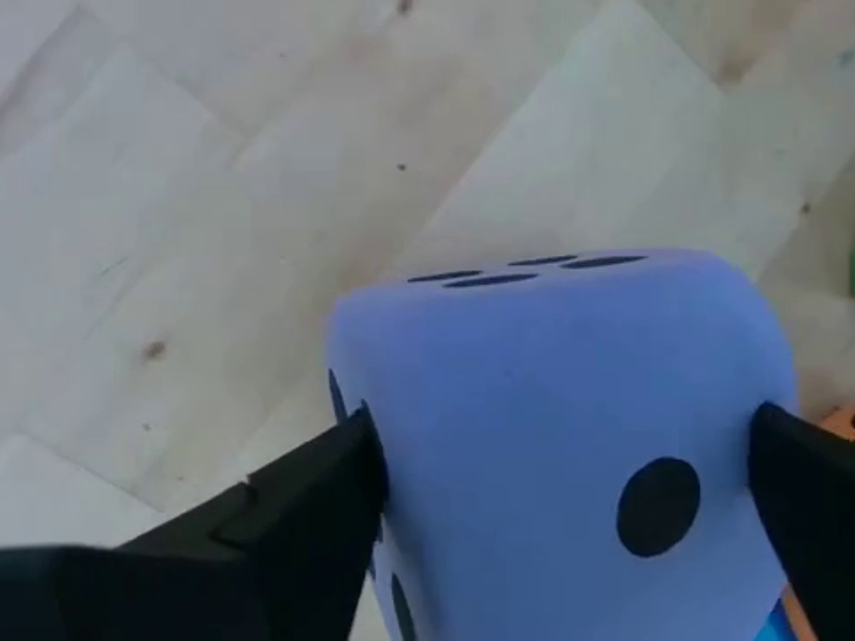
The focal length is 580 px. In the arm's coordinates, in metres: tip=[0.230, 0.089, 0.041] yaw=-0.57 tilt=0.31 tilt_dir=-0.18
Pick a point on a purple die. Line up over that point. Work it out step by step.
Purple die: pixel (560, 428)
Spot straight below the gripper: (565, 427)
Error right in the picture: about -0.009 m
Error up in the picture: about 0.010 m
Picture right, in the arm's axes = (cos(yaw), sin(yaw)) = (cos(-0.57), sin(-0.57)) = (0.842, -0.540)
Picture up, in the arm's axes = (-sin(yaw), cos(yaw)) = (0.540, 0.842)
Move = error right * picture right + error up * picture up = -0.009 * (0.842, -0.540) + 0.010 * (0.540, 0.842) = (-0.002, 0.013) m
New position = tip + move = (0.230, 0.089) + (-0.002, 0.013) = (0.228, 0.102) m
Distance to move = sqrt((-0.002)^2 + 0.013^2) = 0.013 m
Already lined up (within 0.02 m)? 0.013 < 0.02, so yes
